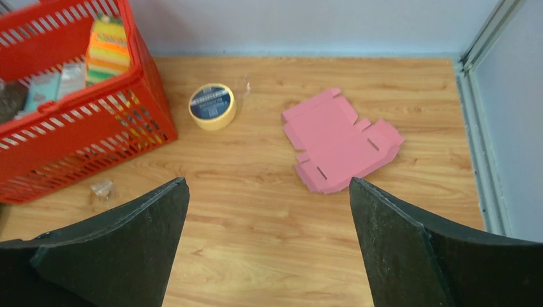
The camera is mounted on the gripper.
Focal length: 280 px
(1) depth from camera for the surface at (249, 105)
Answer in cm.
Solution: 65.8 cm
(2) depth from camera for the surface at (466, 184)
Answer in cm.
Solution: 51.1 cm
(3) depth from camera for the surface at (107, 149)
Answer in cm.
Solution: 55.7 cm
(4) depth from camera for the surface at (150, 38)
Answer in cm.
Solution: 76.3 cm
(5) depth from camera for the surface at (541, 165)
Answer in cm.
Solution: 44.7 cm
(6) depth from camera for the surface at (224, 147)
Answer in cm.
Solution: 61.4 cm
